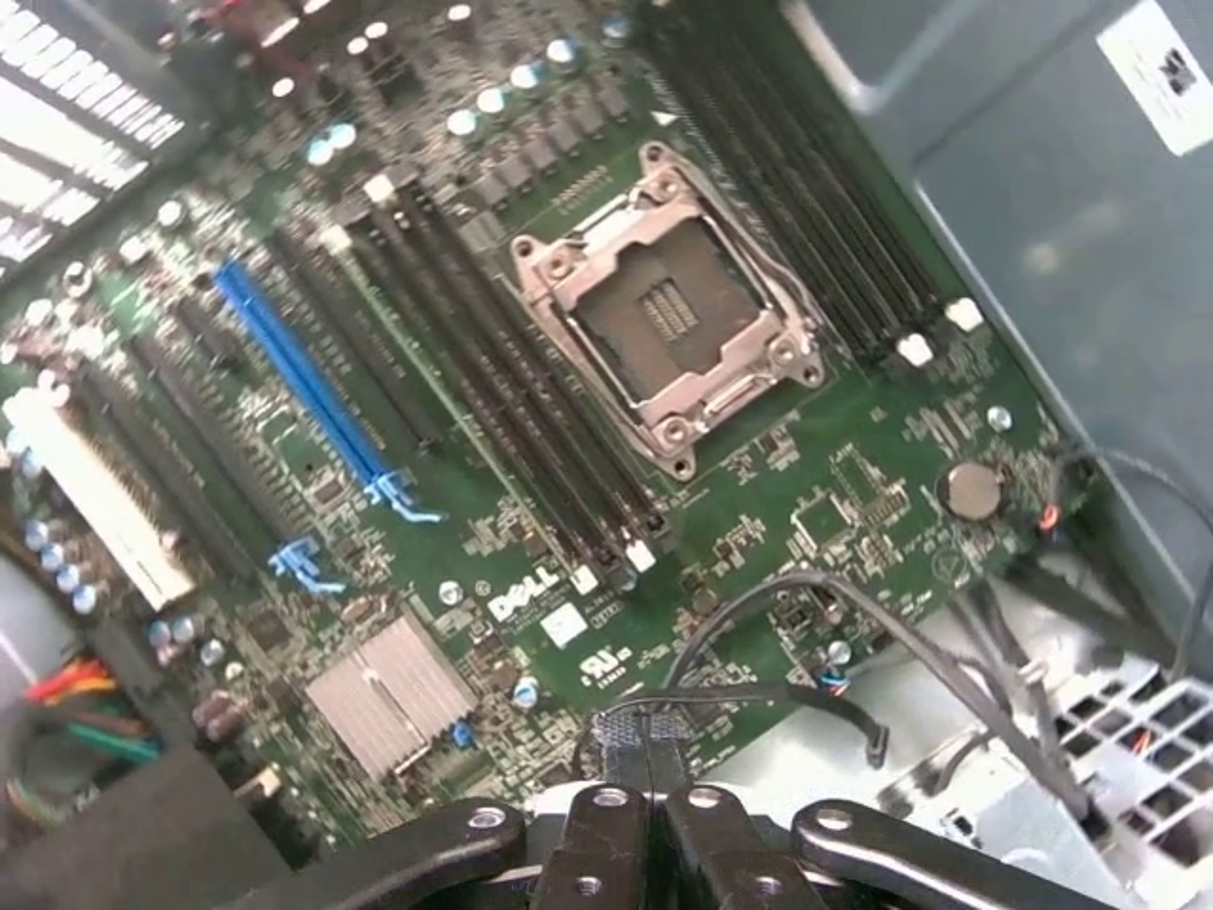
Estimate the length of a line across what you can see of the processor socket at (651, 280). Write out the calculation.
Real span ≈ 8.4 cm
Edge pixels: (599, 213), (746, 404)
Span in the image = √((746 − 599)² + (404 − 213)²) = 241 px
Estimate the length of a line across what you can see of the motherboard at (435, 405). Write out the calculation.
Real span ≈ 31.4 cm
Edge pixels: (115, 619), (853, 127)
Span in the image = √((853 − 115)² + (619 − 127)²) = 887 px
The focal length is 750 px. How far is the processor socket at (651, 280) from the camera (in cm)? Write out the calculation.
Depth = focal length × real span / span in the image = 750 × 8.4 / 241 = 26.1 cm
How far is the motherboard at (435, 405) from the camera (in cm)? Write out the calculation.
Depth = focal length × real span / span in the image = 750 × 31.4 / 887 = 26.6 cm
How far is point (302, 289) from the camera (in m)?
0.255
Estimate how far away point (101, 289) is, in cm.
26.2
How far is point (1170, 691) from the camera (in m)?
0.255
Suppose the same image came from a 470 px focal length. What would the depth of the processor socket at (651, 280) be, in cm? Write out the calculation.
Depth = focal length × real span / span in the image = 470 × 8.4 / 241 = 16.4 cm
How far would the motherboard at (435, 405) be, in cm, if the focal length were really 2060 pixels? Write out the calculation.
Depth = focal length × real span / span in the image = 2060 × 31.4 / 887 = 72.9 cm
